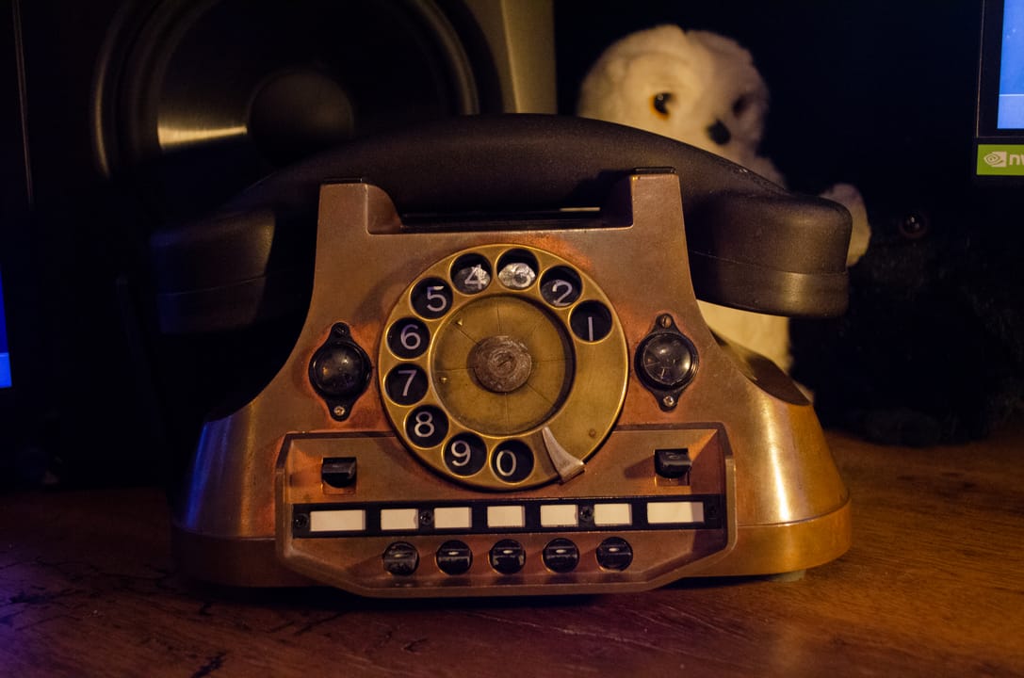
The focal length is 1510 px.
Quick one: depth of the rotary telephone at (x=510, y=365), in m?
0.468 meters
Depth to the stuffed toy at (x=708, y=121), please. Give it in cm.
69.0 centimeters
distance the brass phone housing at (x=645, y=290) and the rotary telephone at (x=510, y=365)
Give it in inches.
2.0 inches
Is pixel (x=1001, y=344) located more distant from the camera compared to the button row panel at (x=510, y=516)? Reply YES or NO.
YES
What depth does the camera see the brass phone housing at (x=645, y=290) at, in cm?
47.8 centimeters
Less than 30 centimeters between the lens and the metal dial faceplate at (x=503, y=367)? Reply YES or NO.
NO
